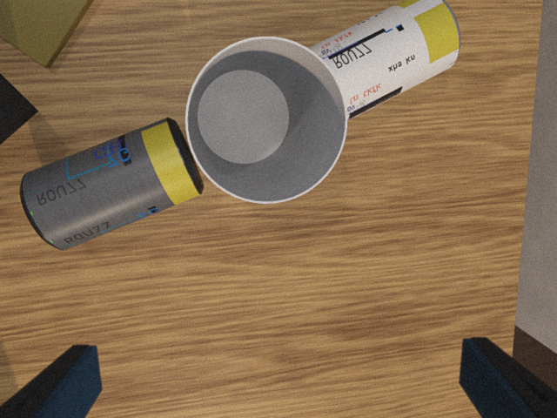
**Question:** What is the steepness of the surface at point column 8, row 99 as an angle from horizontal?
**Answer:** about 90°

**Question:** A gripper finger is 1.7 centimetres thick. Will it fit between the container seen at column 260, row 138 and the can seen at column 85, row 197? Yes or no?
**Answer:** no

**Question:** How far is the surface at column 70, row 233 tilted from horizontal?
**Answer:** about 35°

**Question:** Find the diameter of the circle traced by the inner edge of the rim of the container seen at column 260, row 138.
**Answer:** about 9.1 centimetres

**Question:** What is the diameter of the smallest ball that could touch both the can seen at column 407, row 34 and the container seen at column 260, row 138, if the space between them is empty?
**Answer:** about 0.9 centimetres

